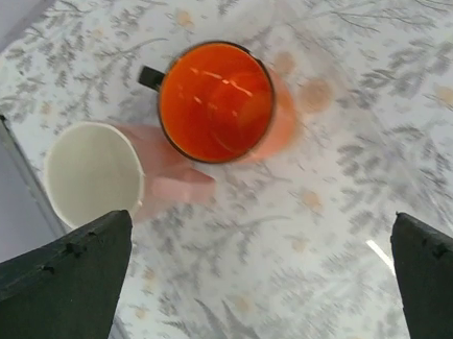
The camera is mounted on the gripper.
**Question:** Which way across the photo must the pink mug at x=116, y=168 be dragged so that it reaches the large orange mug at x=227, y=109? Answer right or left.
**Answer:** Right.

**Question:** The pink mug at x=116, y=168 won't move. To reach it, does the large orange mug at x=227, y=109 go up or down in the image?
**Answer:** Down.

**Question:** Does forward motion of 0.05 metres put the gripper's fingertips on the near side of the point level with the pink mug at x=116, y=168?
**Answer:** Yes.

